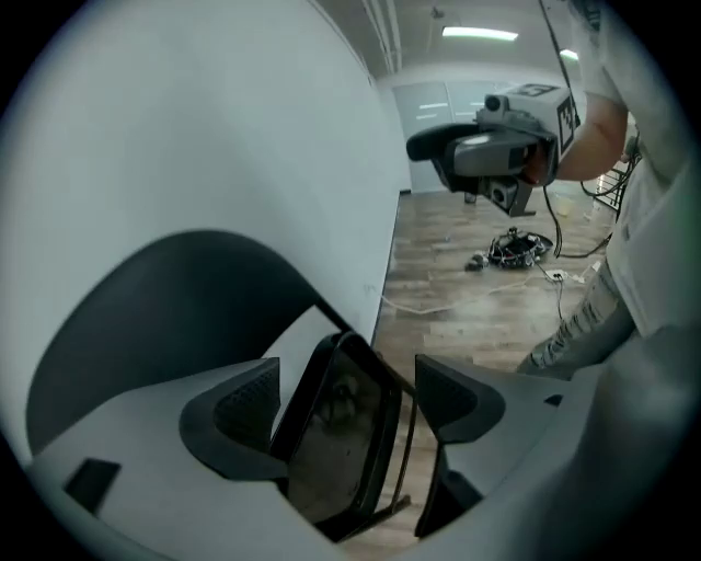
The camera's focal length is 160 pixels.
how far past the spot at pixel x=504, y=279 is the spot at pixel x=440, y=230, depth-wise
about 81.3 centimeters
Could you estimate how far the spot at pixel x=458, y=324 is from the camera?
about 86.7 centimeters
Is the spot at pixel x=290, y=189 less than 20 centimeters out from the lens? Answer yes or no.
no
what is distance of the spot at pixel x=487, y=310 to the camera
about 86.9 centimeters
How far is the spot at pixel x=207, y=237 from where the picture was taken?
about 16.8 centimeters
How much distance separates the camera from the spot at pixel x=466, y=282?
about 109.9 centimeters
